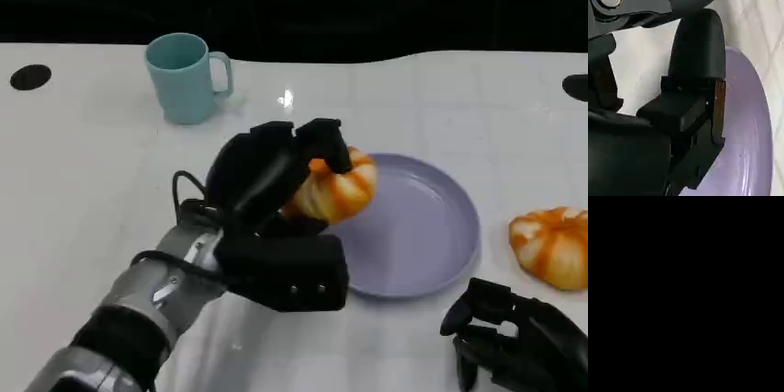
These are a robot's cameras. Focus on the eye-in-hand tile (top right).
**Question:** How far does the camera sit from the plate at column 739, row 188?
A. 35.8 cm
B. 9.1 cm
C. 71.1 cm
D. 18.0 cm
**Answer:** A.

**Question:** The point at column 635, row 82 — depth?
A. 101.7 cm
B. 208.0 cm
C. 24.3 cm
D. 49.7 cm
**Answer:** C.

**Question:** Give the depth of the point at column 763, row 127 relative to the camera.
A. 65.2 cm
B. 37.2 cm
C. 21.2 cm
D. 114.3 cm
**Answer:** B.

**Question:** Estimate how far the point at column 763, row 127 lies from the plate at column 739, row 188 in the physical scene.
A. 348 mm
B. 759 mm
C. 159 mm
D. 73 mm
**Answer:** D.

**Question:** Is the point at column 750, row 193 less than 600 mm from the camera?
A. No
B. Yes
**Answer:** B.

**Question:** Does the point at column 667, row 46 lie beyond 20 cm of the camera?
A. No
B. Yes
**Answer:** B.

